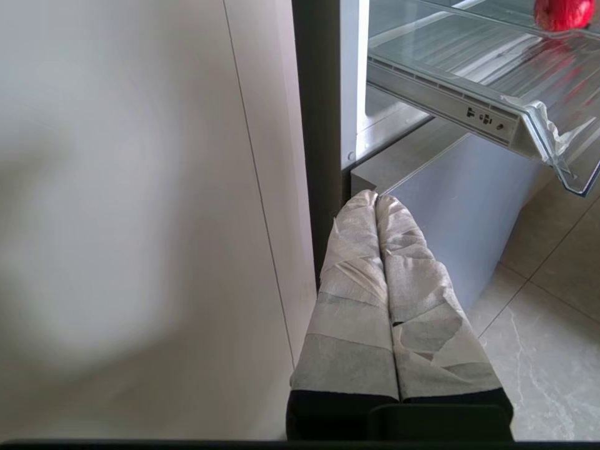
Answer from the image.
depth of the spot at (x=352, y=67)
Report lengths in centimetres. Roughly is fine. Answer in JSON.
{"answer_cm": 43}

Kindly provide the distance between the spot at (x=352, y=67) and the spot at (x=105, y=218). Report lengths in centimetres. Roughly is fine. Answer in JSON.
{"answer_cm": 28}

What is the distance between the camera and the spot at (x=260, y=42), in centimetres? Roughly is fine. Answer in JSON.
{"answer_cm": 36}

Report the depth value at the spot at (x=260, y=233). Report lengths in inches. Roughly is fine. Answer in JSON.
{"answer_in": 19}

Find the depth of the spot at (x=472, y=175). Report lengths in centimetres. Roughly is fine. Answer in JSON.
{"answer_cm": 64}

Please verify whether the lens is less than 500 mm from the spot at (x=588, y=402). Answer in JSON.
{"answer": false}

